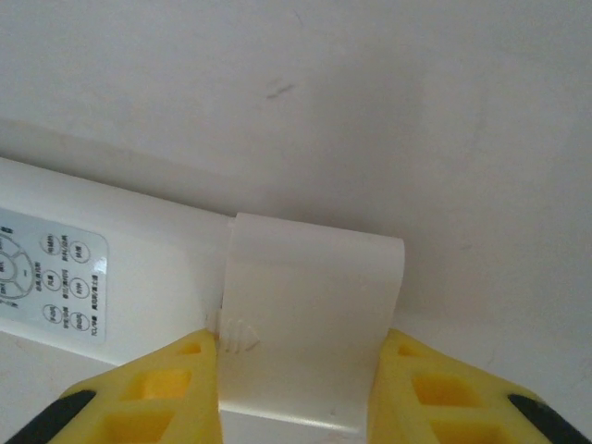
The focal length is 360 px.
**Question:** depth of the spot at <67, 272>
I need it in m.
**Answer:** Somewhere near 0.099m.

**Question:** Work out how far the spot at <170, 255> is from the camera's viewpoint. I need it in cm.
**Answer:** 9.1cm from the camera.

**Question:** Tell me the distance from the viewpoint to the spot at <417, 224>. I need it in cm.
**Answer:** It's roughly 9.6cm from the lens.

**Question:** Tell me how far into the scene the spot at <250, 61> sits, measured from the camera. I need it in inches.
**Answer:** The depth is 3.6in.

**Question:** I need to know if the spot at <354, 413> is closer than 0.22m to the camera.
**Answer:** Yes

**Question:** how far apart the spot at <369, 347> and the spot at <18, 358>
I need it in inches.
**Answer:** About 5.3in.

